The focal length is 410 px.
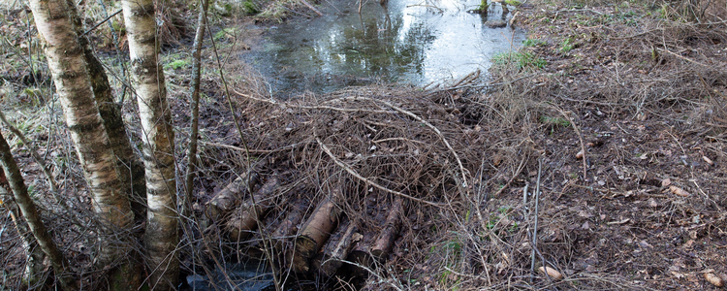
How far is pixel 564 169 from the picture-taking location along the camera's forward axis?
4230 millimetres

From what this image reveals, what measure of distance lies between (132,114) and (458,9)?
30.9 ft

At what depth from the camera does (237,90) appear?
6402mm

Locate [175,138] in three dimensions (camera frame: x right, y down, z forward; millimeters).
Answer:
(-2275, -88, 5012)

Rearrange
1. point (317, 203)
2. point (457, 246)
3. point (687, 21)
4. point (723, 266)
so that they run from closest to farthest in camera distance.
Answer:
point (723, 266)
point (457, 246)
point (317, 203)
point (687, 21)

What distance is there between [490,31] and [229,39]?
19.9 ft

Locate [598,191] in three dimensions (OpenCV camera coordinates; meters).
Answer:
(2.16, 0.42, 3.79)

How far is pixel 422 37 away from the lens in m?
9.94

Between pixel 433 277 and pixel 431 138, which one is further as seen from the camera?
pixel 431 138

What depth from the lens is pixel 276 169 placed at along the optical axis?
4.90 metres

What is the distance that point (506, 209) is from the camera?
376 cm

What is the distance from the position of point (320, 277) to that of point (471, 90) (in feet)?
12.2

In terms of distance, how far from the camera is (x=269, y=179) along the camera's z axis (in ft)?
15.4

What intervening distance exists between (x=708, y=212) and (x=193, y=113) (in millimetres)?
4063

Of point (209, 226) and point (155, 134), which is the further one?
point (209, 226)

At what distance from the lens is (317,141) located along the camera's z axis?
15.5 feet

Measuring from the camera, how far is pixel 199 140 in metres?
5.11

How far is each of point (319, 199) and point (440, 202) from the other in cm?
127

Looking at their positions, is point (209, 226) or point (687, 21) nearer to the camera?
point (209, 226)

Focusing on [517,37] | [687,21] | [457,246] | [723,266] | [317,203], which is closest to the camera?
[723,266]

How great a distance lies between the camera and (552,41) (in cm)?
834

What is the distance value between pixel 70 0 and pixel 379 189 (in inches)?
121

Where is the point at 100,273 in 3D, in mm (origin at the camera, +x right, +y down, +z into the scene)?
(-2088, 1012, 3279)
